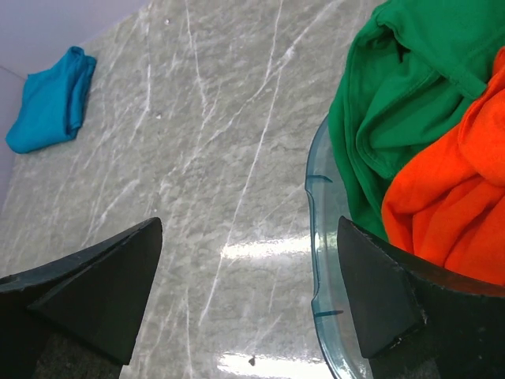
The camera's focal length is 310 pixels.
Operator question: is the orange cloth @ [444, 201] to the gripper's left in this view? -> no
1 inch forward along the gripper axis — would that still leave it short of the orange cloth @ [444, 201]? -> yes
